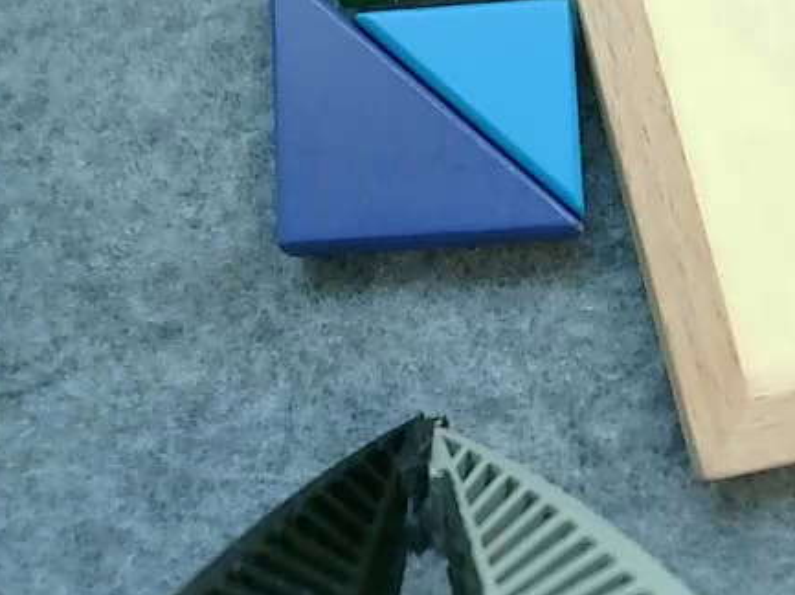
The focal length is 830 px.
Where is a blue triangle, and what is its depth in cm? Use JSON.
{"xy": [498, 59], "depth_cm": 12.6}
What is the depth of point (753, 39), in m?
0.13
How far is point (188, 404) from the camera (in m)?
0.14
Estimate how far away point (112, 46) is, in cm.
14.3
